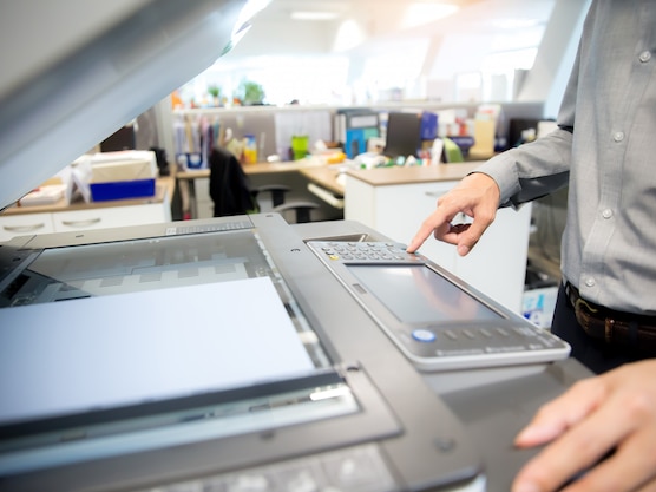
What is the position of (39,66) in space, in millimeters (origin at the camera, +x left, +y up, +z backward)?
(174, 108, -303)

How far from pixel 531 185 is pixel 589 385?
627 mm

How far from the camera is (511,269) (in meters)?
2.39

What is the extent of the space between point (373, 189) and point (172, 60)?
1.68m

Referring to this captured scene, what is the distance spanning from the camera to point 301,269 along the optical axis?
63 centimetres

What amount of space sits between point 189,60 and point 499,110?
12.9ft

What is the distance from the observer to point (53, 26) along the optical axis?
0.30 meters

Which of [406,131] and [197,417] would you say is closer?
[197,417]

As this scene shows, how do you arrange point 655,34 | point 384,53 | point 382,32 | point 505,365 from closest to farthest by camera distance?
point 505,365
point 655,34
point 382,32
point 384,53

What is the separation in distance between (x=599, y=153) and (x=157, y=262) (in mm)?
695

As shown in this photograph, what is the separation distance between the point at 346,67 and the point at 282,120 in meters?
8.45

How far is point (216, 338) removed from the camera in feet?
1.50

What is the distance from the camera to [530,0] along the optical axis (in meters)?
5.43

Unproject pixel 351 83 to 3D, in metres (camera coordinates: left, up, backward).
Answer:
(-0.52, 3.70, -11.39)

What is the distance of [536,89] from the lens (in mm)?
4935

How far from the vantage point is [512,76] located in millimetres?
4593

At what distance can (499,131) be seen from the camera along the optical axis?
13.6ft

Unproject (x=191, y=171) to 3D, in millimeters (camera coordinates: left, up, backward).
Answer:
(918, 501, -3391)

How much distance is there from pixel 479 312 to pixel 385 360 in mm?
152

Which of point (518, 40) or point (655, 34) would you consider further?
point (518, 40)

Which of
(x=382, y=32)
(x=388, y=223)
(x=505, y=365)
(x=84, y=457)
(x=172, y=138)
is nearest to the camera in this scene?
(x=84, y=457)

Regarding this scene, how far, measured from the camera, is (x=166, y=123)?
135 inches

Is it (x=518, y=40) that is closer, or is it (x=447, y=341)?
(x=447, y=341)
